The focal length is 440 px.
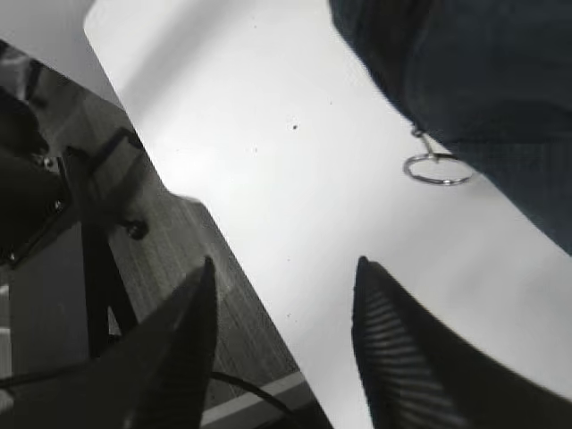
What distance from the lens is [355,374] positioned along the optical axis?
24.3 centimetres

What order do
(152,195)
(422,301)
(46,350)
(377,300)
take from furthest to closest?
1. (152,195)
2. (46,350)
3. (422,301)
4. (377,300)

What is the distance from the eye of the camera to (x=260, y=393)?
0.364 metres

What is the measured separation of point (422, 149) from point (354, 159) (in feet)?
0.149

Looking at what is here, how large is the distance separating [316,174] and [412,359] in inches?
9.30

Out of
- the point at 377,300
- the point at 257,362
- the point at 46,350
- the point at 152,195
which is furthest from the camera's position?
the point at 152,195

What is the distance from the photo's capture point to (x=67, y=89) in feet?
9.314

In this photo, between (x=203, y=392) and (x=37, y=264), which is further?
(x=37, y=264)

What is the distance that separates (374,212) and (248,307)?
1.102 meters

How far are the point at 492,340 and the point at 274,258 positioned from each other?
5.69 inches

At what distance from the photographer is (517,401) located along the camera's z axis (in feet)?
0.200

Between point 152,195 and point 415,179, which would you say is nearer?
point 415,179

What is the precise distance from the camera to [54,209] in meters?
0.438

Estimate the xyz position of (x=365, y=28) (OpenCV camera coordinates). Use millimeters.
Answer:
(21, -47, 121)

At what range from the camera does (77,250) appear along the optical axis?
418 mm

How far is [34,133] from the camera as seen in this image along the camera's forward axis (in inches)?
57.12

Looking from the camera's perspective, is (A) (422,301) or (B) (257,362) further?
(B) (257,362)

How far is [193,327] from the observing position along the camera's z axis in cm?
9.3

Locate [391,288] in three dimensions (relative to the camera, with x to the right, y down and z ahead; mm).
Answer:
(23, 20, 99)

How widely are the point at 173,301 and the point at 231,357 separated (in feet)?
4.209

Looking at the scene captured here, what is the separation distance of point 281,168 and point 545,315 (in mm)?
192

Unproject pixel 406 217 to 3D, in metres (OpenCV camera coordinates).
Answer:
(0.069, 0.011, 0.256)

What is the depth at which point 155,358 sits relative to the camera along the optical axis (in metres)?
0.074
